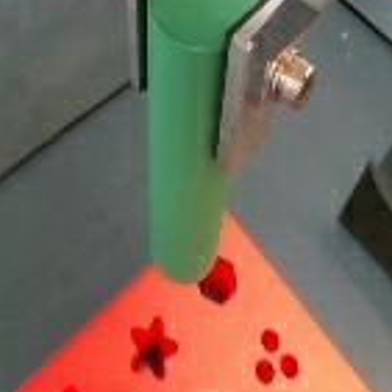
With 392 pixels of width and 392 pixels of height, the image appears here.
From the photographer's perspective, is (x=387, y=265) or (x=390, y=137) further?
(x=390, y=137)

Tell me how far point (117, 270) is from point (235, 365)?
0.135m

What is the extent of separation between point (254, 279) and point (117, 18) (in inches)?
10.76

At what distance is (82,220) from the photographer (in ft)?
1.411

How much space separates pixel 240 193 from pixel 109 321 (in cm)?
18.7

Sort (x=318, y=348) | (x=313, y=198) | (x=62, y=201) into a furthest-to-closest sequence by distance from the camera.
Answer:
1. (x=313, y=198)
2. (x=62, y=201)
3. (x=318, y=348)

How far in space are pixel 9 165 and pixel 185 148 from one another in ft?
1.132

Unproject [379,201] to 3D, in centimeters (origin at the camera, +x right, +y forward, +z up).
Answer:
(17.2, 41.9, -0.4)

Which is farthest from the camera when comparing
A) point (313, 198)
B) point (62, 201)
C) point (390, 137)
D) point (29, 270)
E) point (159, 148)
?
point (390, 137)

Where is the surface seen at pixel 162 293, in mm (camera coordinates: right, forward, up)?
(-28, 356, -60)

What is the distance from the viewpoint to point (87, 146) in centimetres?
46.9

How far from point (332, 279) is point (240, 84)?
0.349 meters

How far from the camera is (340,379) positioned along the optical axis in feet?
1.126

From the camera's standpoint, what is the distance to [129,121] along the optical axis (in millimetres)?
491

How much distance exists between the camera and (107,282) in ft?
1.331

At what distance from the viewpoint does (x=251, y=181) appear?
475mm

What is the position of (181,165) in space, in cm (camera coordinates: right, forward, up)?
(-0.5, 15.3, 0.8)

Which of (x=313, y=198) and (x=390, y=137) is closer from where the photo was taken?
(x=313, y=198)

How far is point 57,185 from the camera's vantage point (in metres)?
0.444

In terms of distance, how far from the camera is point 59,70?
0.458 metres

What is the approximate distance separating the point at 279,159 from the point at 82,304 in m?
0.244

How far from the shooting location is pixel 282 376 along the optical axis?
0.339 m

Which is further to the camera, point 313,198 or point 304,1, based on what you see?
point 313,198
